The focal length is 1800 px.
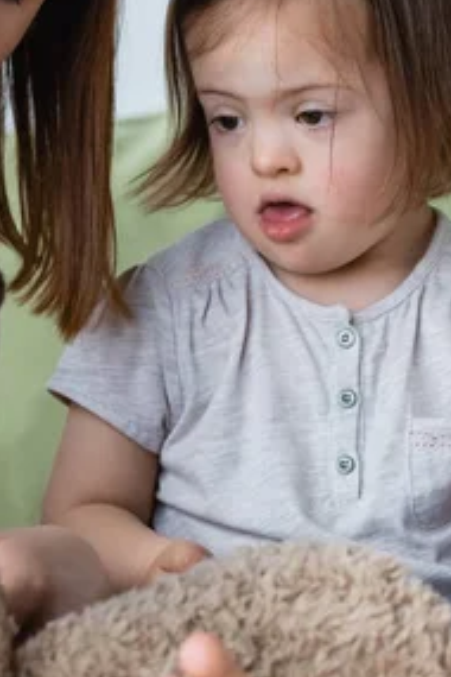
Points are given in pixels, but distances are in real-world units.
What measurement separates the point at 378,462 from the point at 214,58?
287 millimetres

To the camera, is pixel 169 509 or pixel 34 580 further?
pixel 169 509

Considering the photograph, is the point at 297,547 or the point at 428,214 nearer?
the point at 297,547

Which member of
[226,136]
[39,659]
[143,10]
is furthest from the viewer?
[143,10]

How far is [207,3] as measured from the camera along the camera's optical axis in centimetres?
121

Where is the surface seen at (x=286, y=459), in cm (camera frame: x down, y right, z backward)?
(8, 4, -119)

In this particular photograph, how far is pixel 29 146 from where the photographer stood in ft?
4.17

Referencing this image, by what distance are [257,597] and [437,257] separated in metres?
0.54

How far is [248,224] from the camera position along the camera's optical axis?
1217mm

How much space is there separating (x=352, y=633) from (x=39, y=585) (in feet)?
0.70

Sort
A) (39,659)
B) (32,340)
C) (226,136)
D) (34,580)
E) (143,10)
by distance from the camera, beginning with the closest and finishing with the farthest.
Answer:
(39,659), (34,580), (226,136), (32,340), (143,10)

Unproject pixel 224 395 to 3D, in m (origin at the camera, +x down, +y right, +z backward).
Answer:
(0.04, 0.00, -1.24)

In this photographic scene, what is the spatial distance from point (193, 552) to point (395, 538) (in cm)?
18

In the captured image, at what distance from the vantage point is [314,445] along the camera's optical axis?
3.97 feet

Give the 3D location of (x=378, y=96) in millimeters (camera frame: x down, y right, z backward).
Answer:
(-161, 102, -1205)

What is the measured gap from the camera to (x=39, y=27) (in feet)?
4.10

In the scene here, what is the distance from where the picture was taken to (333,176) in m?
1.18

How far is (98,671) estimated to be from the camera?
73cm

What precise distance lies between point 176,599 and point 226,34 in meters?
0.51

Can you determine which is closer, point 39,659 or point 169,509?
point 39,659

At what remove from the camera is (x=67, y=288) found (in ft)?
4.09

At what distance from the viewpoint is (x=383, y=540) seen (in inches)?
46.2

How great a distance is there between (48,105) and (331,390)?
28cm
